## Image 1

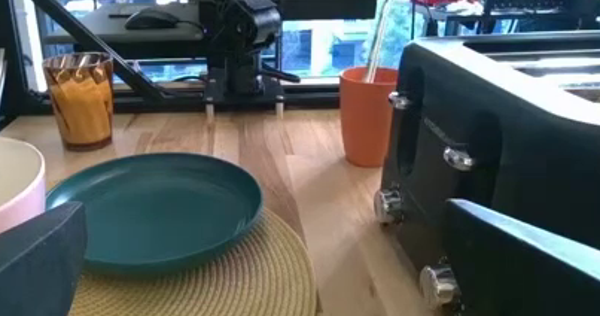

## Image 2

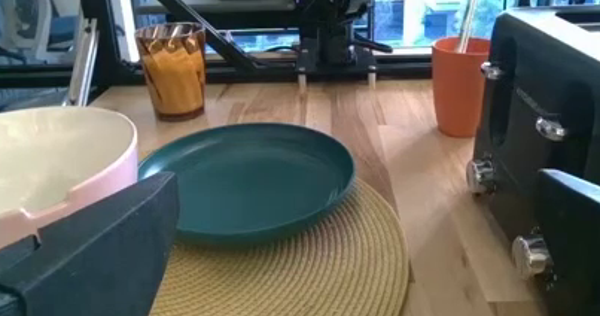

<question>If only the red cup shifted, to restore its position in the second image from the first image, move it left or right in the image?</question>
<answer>right</answer>
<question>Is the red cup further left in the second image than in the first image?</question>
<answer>no</answer>
